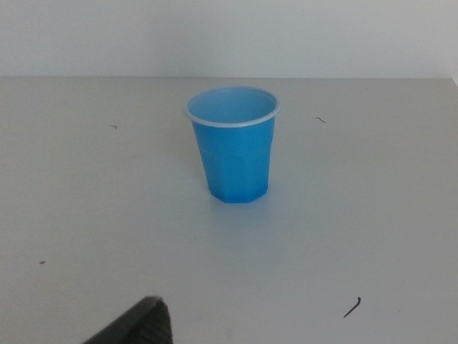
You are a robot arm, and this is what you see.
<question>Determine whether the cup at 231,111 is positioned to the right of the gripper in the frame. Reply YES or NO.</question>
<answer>NO</answer>
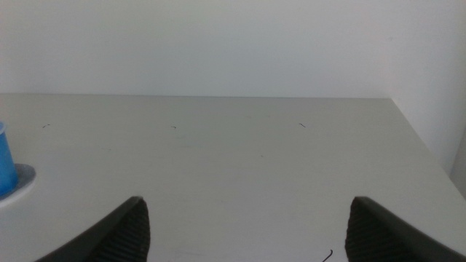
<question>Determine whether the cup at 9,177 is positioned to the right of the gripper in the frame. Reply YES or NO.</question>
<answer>NO</answer>
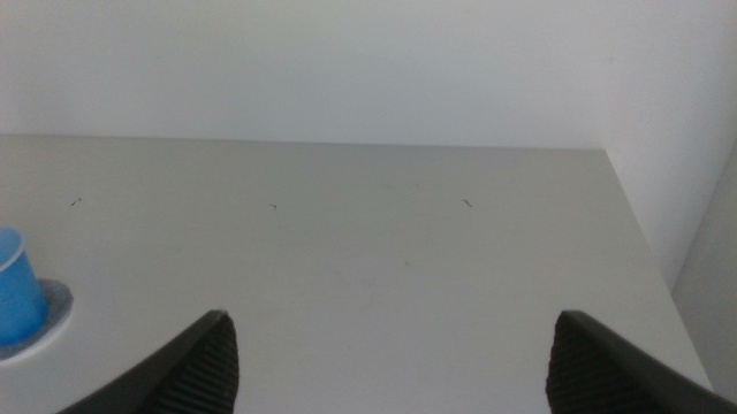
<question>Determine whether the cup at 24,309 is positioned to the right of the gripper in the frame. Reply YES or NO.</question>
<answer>NO</answer>
